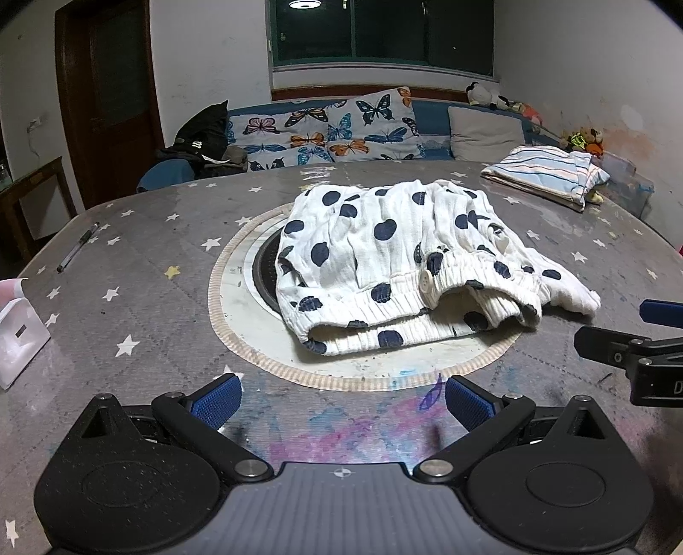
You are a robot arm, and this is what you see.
- What is the distance between the camera and the round braided mat at (265,363), in cm? Use a full sentence.
- The distance between the lens and the round braided mat at (265,363) is 20.5 centimeters.
- Pick the nearer of the spot at pixel (400,358) and the blue sofa at (431,113). Use a full sentence.
- Comparing how far the spot at pixel (400,358) and the blue sofa at (431,113) are from the camera, the nearer is the spot at pixel (400,358).
- Tell me the distance from the viewpoint to the spot at pixel (146,323). [cm] Use a full sentence.
- From the viewpoint of this photo, the spot at pixel (146,323) is 23.8 centimeters away.
- which is nearer, the spot at pixel (349,425) or the spot at pixel (399,199)
Use a full sentence.
- The nearer to the camera, of the spot at pixel (349,425) and the spot at pixel (399,199), is the spot at pixel (349,425).
- depth from camera for the spot at pixel (457,319)
[cm] Use a full sentence.
- The spot at pixel (457,319) lies at roughly 22.8 centimeters from the camera.
- Estimate how far from the lens the spot at pixel (510,219) is. [cm] Use a full sentence.
- The distance from the camera to the spot at pixel (510,219) comes out to 37.4 centimeters.
